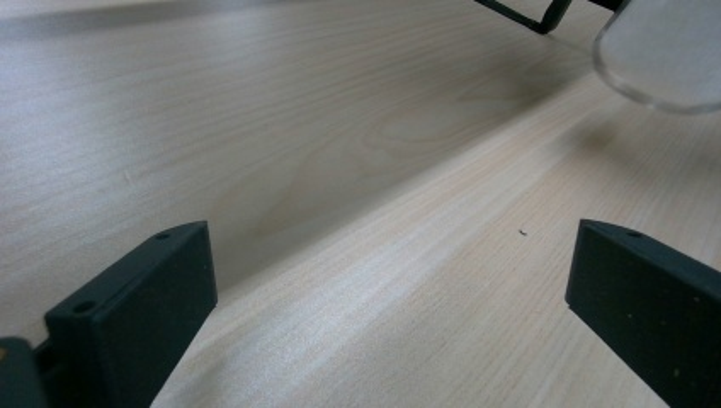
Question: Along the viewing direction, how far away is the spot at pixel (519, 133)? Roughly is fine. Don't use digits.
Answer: Two hundred forty-seven millimetres.

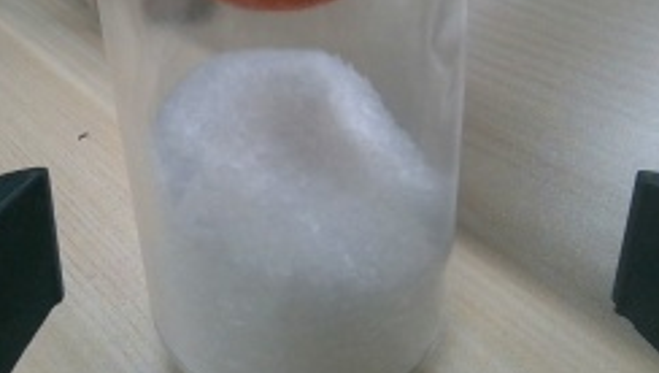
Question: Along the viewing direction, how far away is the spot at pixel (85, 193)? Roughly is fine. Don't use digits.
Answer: One hundred ninety-two millimetres.

